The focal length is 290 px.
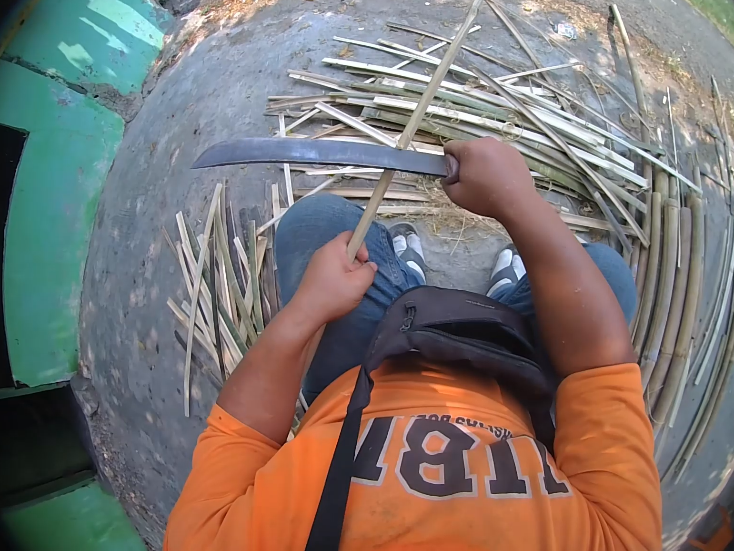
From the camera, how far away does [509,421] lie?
0.887 ft

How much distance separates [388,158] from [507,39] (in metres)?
1.021

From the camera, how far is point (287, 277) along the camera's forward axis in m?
0.400

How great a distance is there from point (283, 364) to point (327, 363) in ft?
0.396

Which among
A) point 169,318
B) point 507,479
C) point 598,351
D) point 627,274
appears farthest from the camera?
point 169,318

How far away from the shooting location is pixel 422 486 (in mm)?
190

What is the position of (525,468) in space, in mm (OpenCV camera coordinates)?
(133, 166, 182)

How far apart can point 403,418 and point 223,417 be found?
0.202 meters

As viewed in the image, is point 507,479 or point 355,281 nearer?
point 507,479

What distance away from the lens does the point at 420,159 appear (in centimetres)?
30.8

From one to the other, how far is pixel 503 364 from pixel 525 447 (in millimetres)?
88

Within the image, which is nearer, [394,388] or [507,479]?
[507,479]

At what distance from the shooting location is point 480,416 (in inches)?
10.63

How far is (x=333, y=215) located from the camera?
15.55 inches

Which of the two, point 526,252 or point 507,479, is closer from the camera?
point 507,479

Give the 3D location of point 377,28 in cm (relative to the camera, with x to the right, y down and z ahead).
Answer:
(2.3, -98.3, 85.9)

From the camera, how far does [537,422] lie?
0.286 meters

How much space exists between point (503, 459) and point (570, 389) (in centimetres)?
11.6

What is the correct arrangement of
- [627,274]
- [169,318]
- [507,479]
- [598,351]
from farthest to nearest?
[169,318], [627,274], [598,351], [507,479]

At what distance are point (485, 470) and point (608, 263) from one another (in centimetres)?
29.9

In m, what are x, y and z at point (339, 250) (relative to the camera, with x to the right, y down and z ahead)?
(-0.032, -0.028, 0.338)

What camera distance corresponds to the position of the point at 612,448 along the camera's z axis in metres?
0.153

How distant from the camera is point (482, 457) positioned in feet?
0.688
